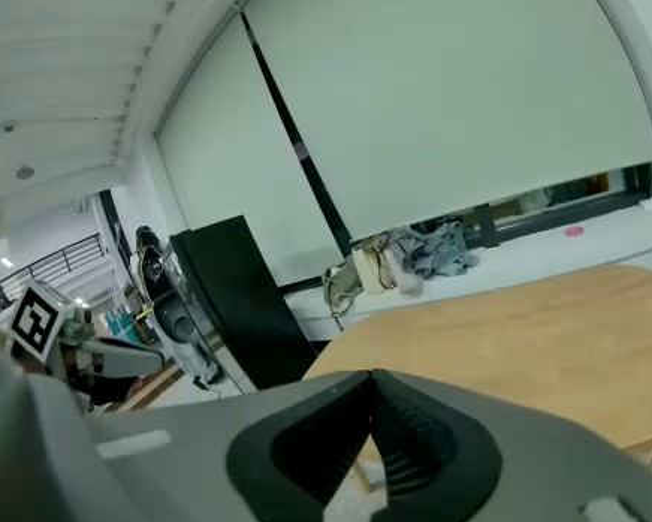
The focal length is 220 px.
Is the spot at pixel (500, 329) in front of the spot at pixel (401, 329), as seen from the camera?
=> yes
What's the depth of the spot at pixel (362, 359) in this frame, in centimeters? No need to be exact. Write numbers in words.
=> fifty-seven centimetres
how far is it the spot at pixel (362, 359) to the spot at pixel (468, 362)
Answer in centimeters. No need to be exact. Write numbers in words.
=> twenty-eight centimetres
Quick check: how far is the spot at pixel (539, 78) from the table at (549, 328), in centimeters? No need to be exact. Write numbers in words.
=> ninety-five centimetres
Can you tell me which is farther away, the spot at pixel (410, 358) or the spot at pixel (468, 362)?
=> the spot at pixel (410, 358)
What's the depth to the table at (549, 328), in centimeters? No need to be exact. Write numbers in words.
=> thirty-one centimetres
